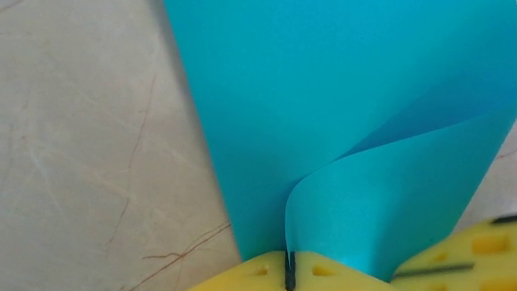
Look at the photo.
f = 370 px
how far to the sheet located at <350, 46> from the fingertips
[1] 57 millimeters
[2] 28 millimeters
1

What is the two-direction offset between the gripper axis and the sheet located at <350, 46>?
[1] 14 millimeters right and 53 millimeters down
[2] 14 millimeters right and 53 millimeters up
2

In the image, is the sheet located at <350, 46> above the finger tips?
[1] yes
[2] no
1

